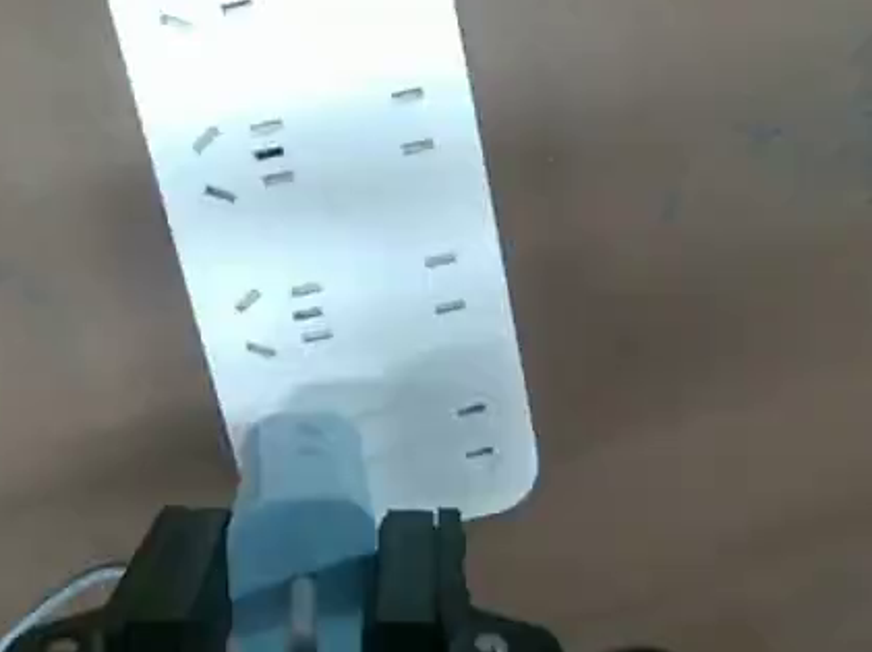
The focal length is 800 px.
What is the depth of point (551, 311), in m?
0.233
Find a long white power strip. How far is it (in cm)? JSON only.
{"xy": [311, 125], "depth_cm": 19.7}
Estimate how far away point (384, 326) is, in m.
0.208
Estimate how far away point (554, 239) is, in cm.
22.7
